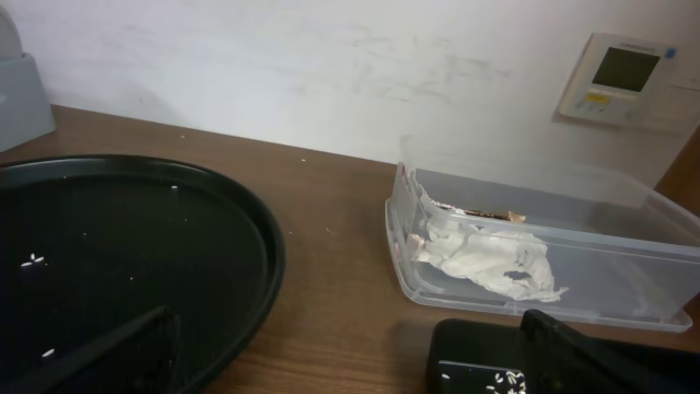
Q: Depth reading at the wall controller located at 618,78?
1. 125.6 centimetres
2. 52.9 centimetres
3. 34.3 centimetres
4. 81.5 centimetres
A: 2. 52.9 centimetres
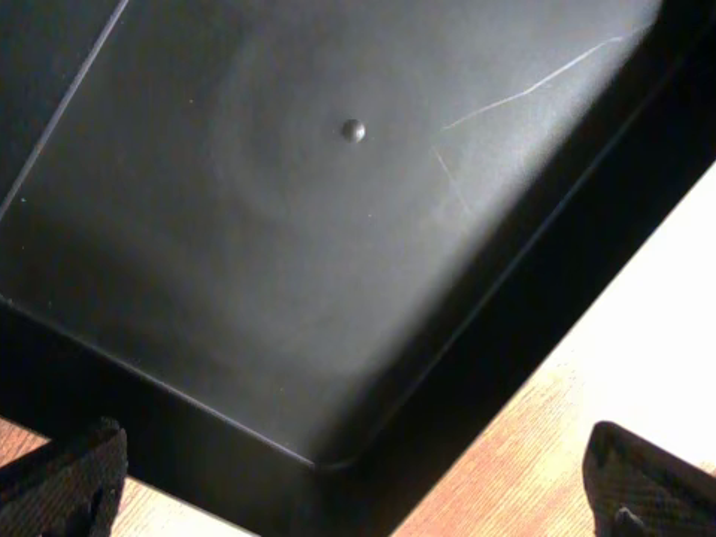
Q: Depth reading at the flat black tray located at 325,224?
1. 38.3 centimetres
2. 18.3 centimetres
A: 2. 18.3 centimetres
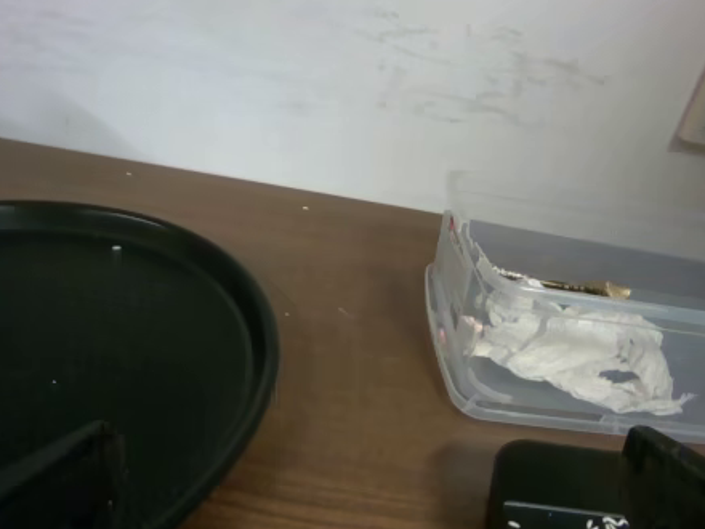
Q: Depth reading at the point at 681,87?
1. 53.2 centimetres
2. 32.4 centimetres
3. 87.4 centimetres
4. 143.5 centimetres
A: 1. 53.2 centimetres
